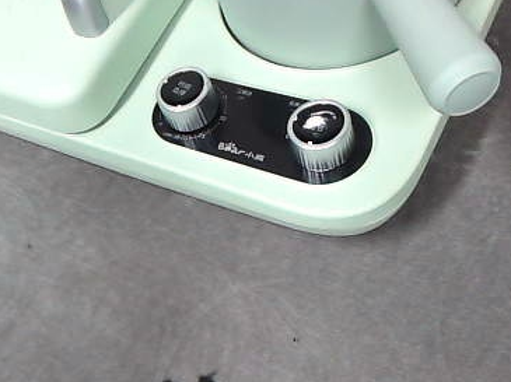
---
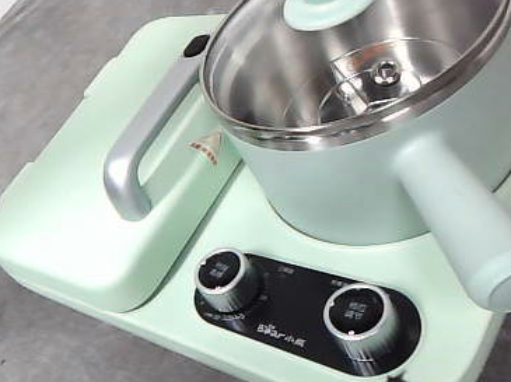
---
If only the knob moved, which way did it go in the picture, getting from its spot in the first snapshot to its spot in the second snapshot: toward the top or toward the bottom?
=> toward the bottom
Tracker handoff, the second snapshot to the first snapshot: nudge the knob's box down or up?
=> up
